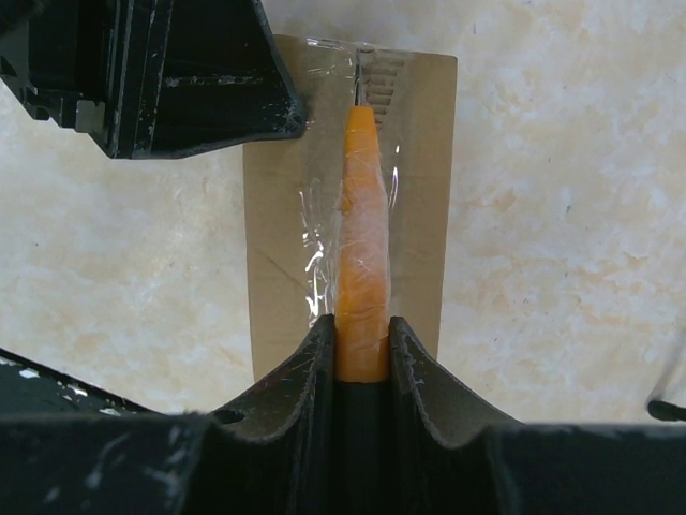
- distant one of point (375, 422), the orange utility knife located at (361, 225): orange utility knife located at (361, 225)
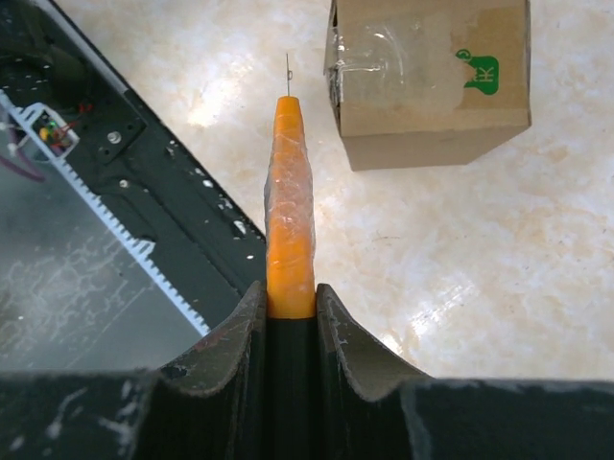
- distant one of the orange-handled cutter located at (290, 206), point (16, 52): point (16, 52)
